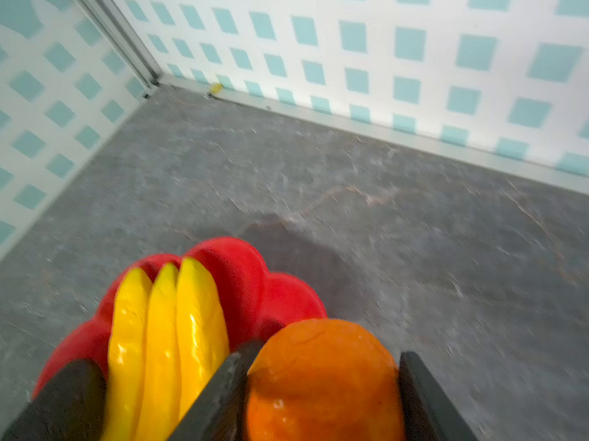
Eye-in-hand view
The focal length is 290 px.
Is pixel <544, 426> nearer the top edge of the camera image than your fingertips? no
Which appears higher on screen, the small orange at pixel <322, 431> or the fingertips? the fingertips
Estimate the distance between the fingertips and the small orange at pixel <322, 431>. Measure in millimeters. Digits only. 21
